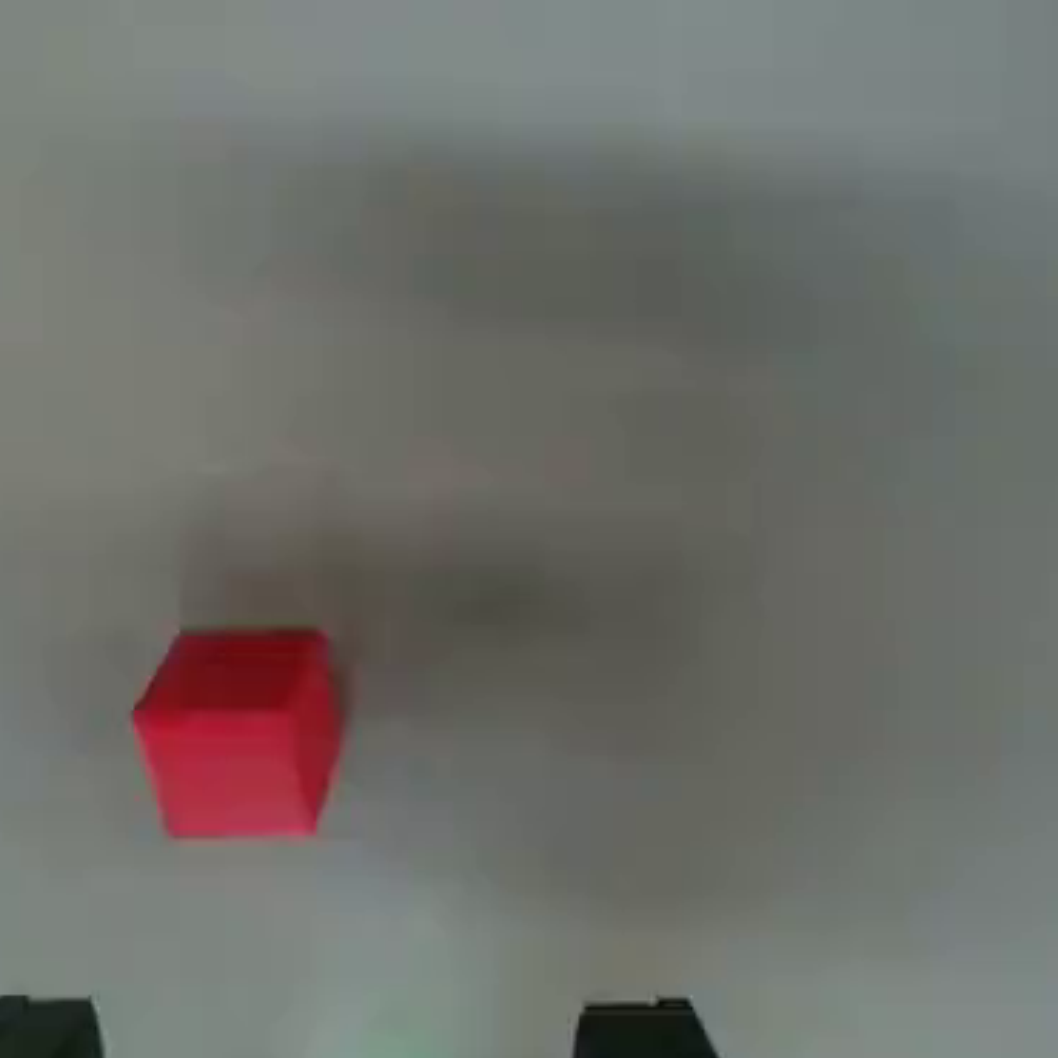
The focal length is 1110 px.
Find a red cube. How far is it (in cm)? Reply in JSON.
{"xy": [240, 722], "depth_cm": 32.2}
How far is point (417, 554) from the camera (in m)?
0.340
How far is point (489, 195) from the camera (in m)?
0.281
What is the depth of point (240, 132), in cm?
28.0
